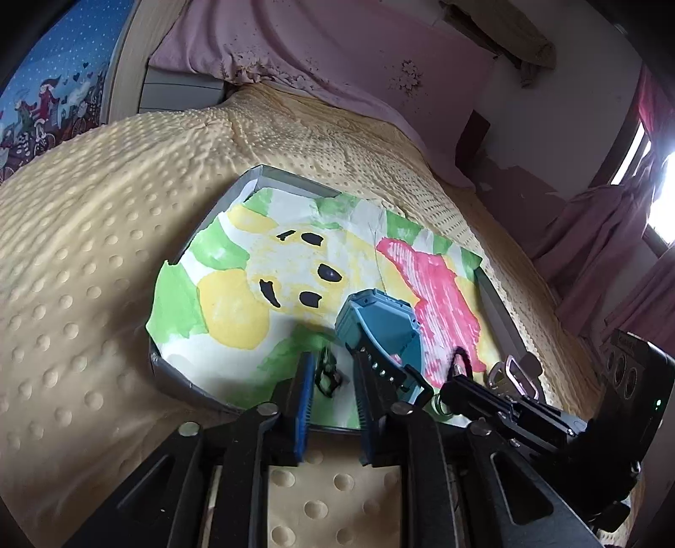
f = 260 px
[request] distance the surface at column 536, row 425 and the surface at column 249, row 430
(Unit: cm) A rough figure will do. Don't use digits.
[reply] eighteen centimetres
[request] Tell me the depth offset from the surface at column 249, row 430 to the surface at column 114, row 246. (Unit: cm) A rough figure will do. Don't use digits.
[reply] seven centimetres
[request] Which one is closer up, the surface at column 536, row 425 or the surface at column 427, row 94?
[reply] the surface at column 536, row 425
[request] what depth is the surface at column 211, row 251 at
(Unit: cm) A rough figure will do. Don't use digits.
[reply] sixteen centimetres
